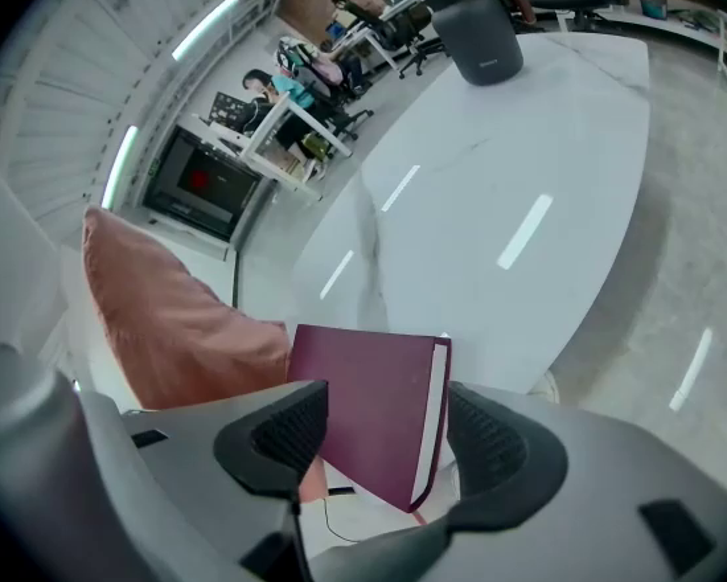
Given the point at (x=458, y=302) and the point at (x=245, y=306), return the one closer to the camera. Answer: The point at (x=458, y=302) is closest.
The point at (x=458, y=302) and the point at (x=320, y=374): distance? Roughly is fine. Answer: ~19 cm
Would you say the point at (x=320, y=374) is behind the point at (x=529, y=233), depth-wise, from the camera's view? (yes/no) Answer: Yes.
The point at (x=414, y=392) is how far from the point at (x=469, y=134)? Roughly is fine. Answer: They're about 39 cm apart.
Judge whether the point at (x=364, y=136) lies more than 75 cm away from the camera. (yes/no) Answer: Yes.
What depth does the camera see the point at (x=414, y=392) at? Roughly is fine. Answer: I'd estimate 16 cm.
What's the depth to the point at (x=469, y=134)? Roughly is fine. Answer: Maybe 25 cm.
